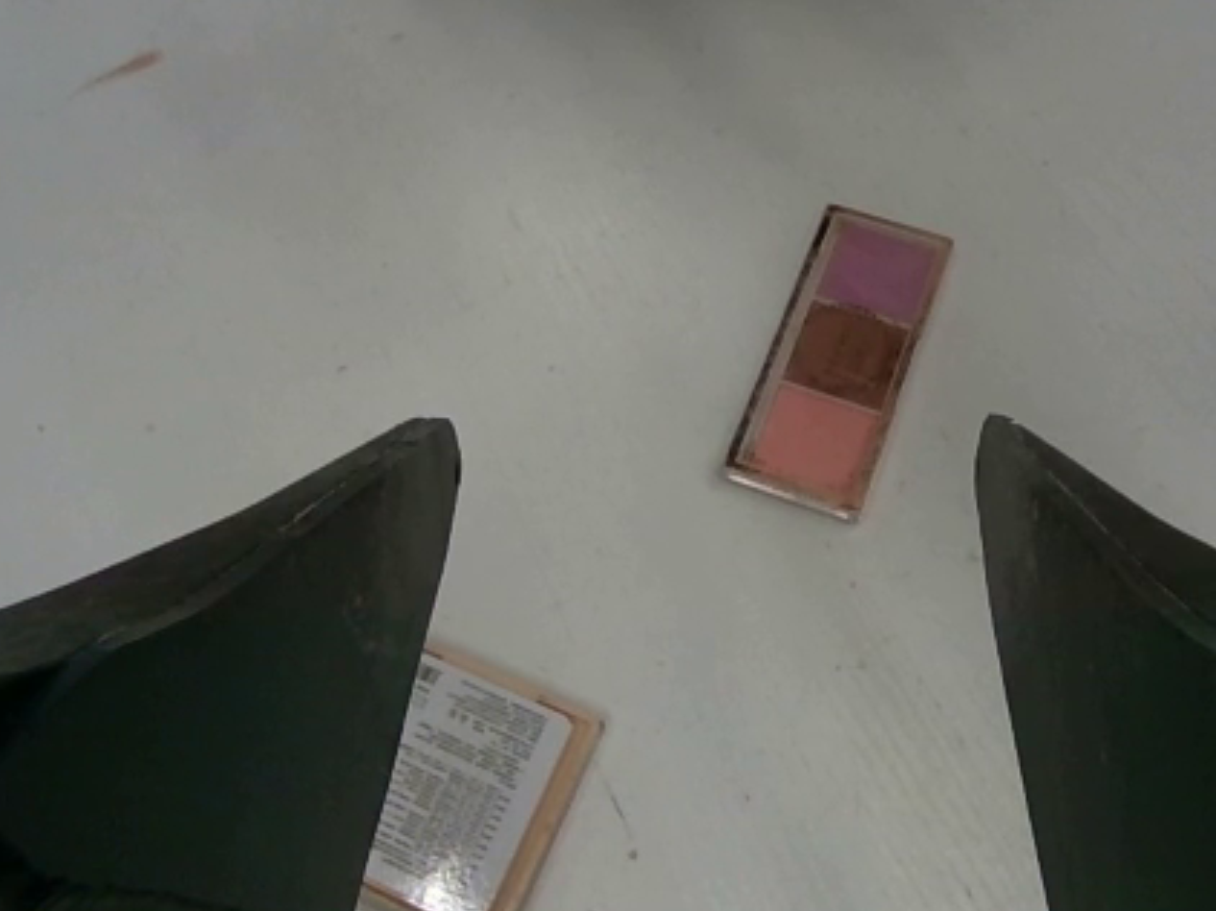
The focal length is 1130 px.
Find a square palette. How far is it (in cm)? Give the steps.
Position in the image: (822, 407)
Edge pixels: (776, 337), (901, 381)
Span in the image = √((901 - 776)² + (381 - 337)²) = 133 px
Actual span ≈ 4.4 cm
Depth = focal length · actual span / span in the image = 1130 · 4.4 / 133 = 37.4 cm
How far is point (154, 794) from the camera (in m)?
0.077
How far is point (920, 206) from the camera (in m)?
0.404
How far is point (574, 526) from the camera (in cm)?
35.6
